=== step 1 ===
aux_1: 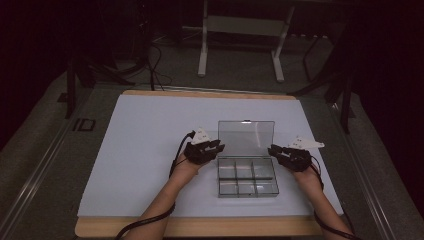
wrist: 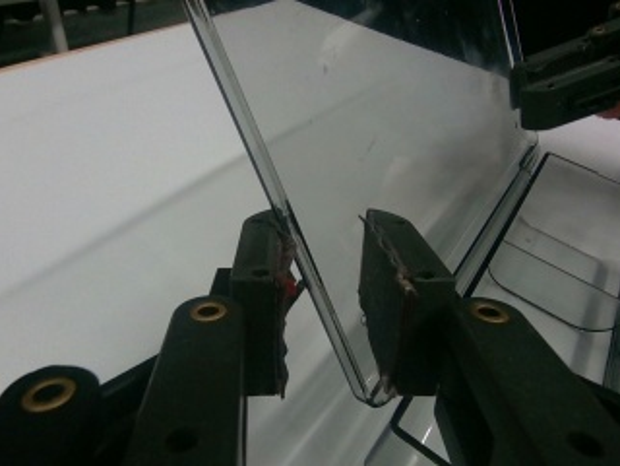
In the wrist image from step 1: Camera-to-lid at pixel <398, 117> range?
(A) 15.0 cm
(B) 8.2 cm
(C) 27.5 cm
A
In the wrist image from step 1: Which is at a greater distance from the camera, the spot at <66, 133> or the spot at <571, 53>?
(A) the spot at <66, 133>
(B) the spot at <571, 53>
A
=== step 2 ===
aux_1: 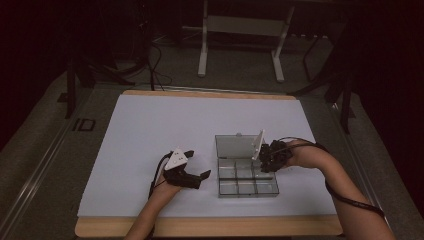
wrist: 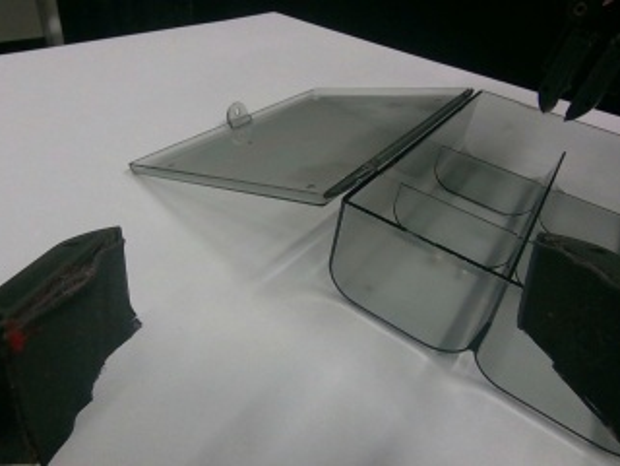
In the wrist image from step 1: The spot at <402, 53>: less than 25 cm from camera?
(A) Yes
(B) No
A
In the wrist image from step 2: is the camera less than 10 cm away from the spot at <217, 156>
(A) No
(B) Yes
A
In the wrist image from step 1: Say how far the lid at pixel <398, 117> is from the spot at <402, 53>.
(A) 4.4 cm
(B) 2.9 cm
B
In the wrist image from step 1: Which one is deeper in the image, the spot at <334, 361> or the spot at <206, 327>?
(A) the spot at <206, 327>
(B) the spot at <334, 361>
B
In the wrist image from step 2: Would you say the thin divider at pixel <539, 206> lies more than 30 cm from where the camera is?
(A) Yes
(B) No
B
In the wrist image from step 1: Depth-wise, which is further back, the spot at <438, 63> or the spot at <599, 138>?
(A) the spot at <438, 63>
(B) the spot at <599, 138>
B
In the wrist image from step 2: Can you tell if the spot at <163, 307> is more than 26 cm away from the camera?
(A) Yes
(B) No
B
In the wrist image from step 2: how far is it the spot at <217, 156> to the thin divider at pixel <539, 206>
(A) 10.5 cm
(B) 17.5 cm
B
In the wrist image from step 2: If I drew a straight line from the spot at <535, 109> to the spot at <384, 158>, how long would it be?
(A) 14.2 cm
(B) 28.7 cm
A
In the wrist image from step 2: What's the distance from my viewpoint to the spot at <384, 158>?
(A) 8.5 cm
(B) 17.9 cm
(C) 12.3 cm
B
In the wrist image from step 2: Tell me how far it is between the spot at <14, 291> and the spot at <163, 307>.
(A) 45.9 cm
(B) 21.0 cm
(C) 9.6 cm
C
